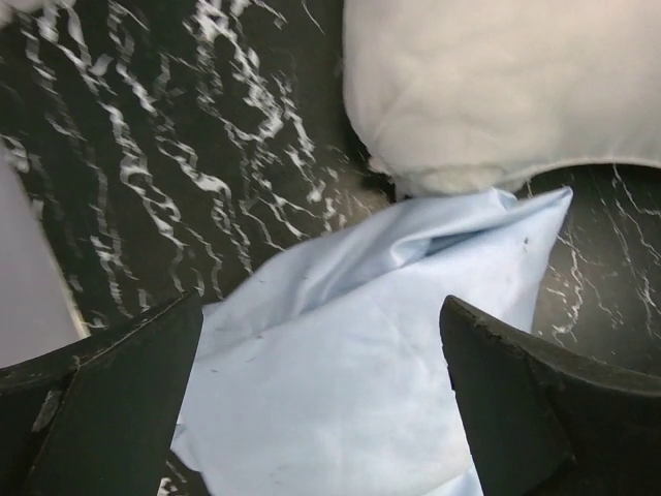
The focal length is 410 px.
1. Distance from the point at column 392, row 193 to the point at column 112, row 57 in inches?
About 11.9 in
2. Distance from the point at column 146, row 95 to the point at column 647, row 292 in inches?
About 20.1 in
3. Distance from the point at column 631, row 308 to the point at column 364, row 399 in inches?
About 10.9 in
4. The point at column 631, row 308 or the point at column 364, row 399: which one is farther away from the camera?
The point at column 631, row 308
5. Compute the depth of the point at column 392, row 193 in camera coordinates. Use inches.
About 15.0 in
